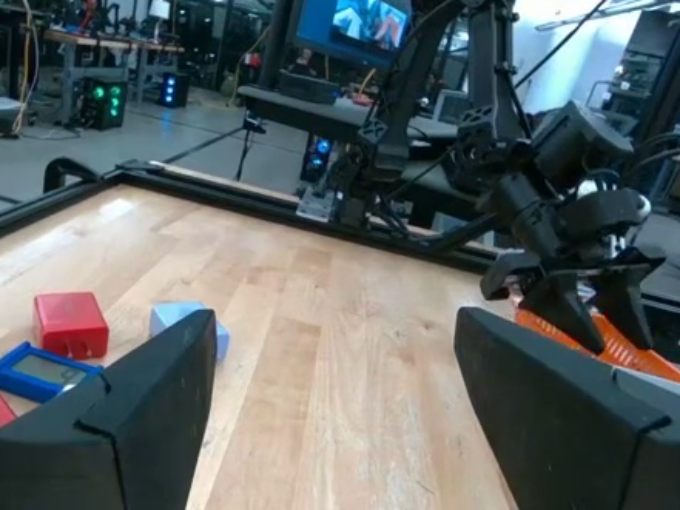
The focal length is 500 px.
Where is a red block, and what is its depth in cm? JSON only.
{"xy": [70, 322], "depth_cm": 36.6}
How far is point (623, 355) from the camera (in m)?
0.465
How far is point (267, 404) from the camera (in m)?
0.371
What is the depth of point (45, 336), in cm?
35.3
